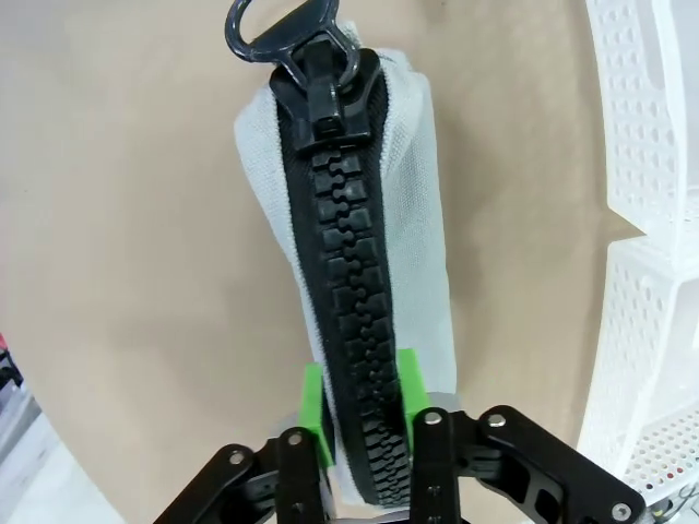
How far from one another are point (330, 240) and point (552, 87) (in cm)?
15.4

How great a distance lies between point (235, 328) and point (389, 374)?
0.127 m

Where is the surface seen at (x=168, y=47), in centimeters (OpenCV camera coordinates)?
(-9.2, -11.1, 16.3)

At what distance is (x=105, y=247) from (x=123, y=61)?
10.6 centimetres

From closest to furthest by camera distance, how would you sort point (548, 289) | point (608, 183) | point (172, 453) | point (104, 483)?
point (608, 183)
point (548, 289)
point (172, 453)
point (104, 483)

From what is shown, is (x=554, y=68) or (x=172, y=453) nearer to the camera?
(x=554, y=68)

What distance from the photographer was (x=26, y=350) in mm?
231

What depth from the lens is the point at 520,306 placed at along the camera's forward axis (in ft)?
0.720

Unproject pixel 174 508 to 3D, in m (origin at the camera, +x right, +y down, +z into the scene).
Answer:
(-0.045, 0.061, 0.081)

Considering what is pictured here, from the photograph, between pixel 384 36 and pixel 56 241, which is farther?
pixel 56 241

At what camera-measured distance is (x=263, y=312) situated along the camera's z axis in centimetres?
21.8

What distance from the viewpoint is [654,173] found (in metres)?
0.140

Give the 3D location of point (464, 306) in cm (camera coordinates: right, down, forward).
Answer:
(6.4, 2.1, 21.8)

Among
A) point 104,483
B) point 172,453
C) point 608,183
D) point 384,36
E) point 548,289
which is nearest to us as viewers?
point 384,36

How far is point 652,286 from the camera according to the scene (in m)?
0.158

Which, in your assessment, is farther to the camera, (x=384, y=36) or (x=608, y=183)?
(x=608, y=183)

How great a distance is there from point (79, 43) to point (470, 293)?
0.264 meters

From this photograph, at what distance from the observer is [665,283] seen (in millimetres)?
145

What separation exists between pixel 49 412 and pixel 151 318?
17.0 cm

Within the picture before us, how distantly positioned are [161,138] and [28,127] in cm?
9.9

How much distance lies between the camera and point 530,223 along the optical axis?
0.660 feet

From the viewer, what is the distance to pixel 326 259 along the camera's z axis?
111 millimetres

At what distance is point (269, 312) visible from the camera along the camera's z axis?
0.218 m
